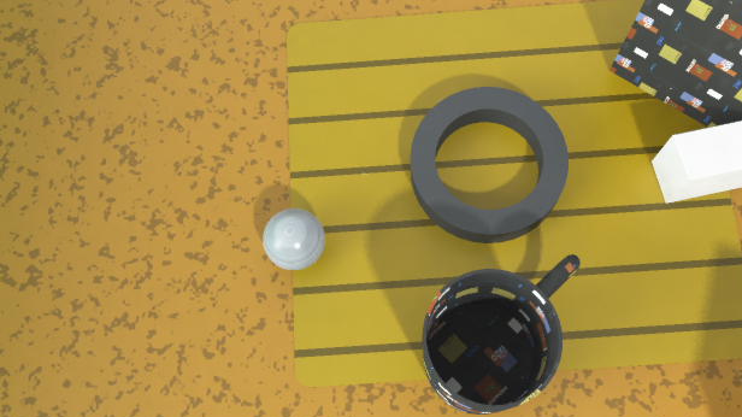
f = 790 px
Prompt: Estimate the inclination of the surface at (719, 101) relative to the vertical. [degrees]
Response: Around 0 deg

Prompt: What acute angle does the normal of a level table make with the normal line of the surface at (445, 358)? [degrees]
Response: Around 0 deg

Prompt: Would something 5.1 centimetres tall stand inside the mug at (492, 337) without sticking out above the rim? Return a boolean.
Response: True

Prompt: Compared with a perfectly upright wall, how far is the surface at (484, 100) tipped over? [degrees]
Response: Around 90 deg

